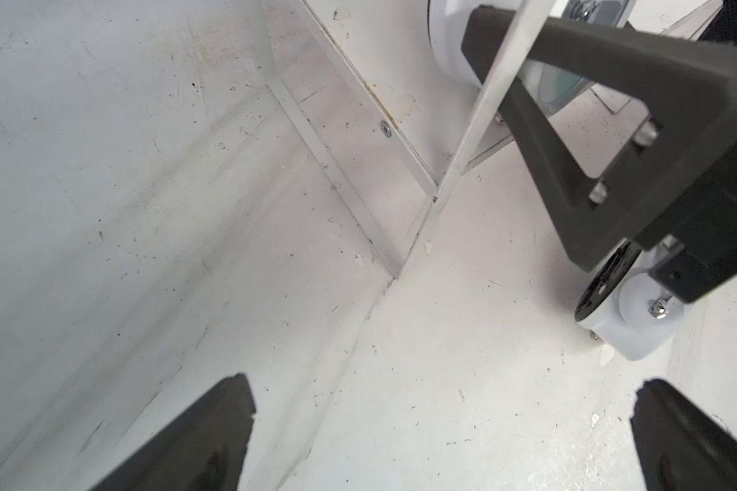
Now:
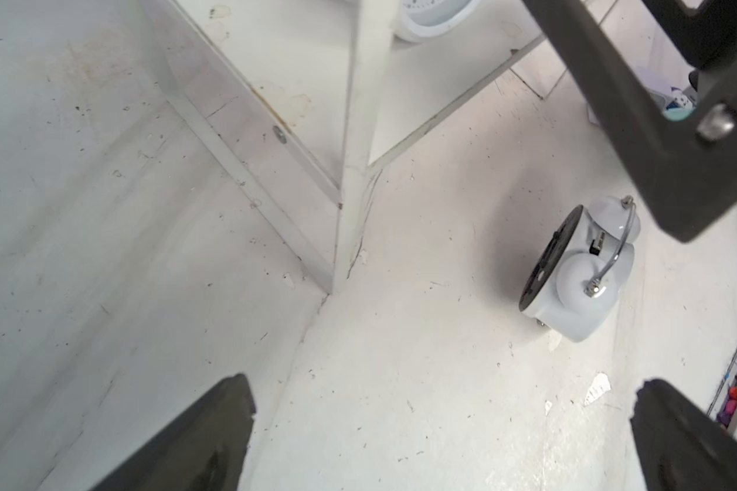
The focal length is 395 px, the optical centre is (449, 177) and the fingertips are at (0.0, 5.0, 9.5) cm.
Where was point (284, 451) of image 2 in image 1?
[345, 415]
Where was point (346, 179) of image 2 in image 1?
[448, 176]
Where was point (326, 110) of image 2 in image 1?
[429, 110]
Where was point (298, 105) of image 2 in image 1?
[405, 104]
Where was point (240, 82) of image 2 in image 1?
[356, 78]
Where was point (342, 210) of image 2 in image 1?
[435, 202]
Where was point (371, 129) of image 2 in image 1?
[483, 134]
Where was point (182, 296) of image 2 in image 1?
[268, 261]
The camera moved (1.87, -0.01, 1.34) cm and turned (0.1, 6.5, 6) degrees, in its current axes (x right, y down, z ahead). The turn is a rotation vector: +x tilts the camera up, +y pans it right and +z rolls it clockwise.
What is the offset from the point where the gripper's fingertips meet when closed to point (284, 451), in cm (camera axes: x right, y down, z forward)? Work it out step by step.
Match in image 1: (345, 415)
Lens distortion: small
With the camera's turn undone = (345, 415) rotated by (-0.1, -6.5, -6) degrees = (322, 436)
Disparity in x = 322 - 284 = 38 px
Pixels from centre = 322 - 449 = -127 px
Depth = (focal length × move right - pixels from centre × move ahead) / disparity = (395 × 1.87 - (-127) × 1.34) / 38 = (738.65 - (-170.18)) / 38 = 908.83 / 38 = 23.9 cm
Right of the camera ≈ -9.9 cm
Down from the camera ≈ 15.5 cm
Offset = (right, down, depth) - fingertips = (-9.9, 15.5, 23.9) - (0.0, 5.0, 9.5) = (-9.9, 10.5, 14.4) cm
Between the fingers? no
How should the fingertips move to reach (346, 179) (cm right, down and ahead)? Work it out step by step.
Match in image 1: (448, 176)
Lens distortion: small
With the camera's turn undone = (448, 176) rotated by (-0.1, -6.5, -6) degrees = (403, 179)
Disparity in x = 403 - 346 = 57 px
Pixels from centre = 403 - 449 = -46 px
Depth = (focal length × move right - pixels from centre × move ahead) / disparity = (395 × 1.87 - (-46) × 1.34) / 57 = (738.65 - (-61.64)) / 57 = 800.29 / 57 = 14.0 cm
Right of the camera = (x - centre x) × depth / focal length = (346 - 449) × 14.0 / 395 = -3.7 cm
Down from the camera = (y - centre y) × depth / focal length = (179 - 177) × 14.0 / 395 = 0.1 cm
Offset = (right, down, depth) - fingertips = (-3.7, 0.1, 14.0) - (0.0, 5.0, 9.5) = (-3.7, -4.9, 4.5) cm
Between the fingers? no
